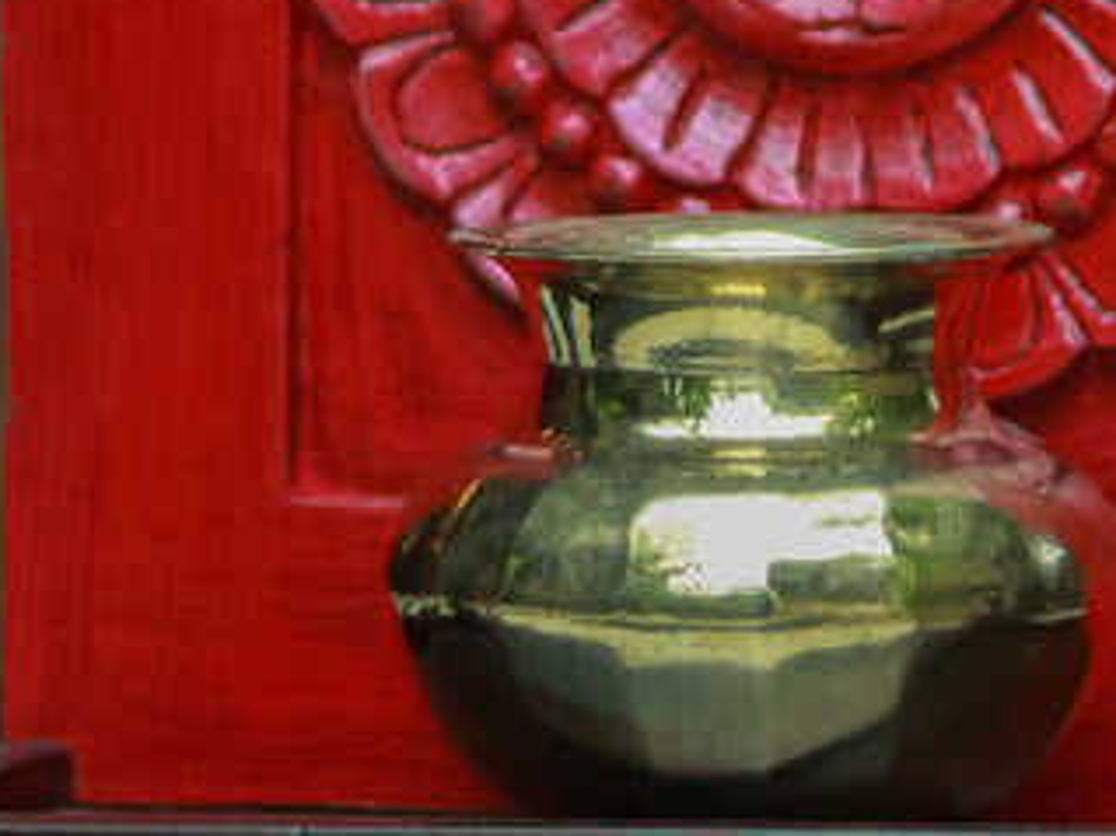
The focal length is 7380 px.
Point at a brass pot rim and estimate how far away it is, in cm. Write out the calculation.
Pixel: (750, 236)
Opposite edges: (460, 243), (1040, 236)
Span in the image = sqrt((1040 - 460)^2 + (243 - 236)^2) = 580 px
Actual span: about 9.1 cm
Depth = focal length * actual span / span in the image = 7380 * 9.1 / 580 = 115.8 cm
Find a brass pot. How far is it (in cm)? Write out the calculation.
Pixel: (757, 526)
Opposite edges: (397, 557), (1100, 505)
Span in the image = sqrt((1100 - 397)^2 + (557 - 505)^2) = 705 px
Actual span: about 10.8 cm
Depth = focal length * actual span / span in the image = 7380 * 10.8 / 705 = 113.1 cm
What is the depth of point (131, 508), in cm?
124.9
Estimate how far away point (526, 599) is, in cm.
113.4
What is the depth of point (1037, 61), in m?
1.233
